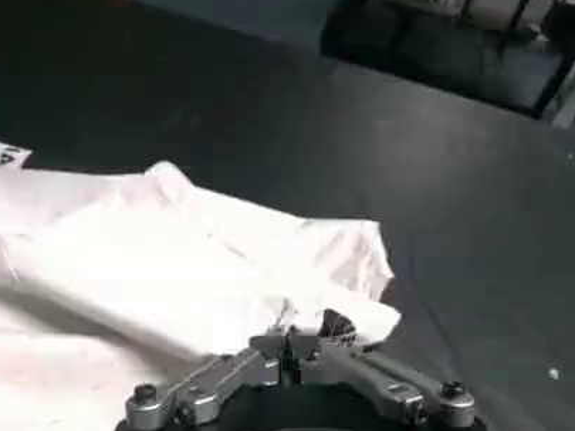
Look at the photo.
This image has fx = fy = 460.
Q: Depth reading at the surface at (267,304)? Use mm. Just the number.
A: 230
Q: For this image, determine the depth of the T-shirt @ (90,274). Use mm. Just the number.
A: 236
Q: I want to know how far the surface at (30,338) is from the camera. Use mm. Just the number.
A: 218
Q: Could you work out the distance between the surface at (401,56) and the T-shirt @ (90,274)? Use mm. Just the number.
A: 1396
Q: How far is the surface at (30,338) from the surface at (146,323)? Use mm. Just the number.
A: 59
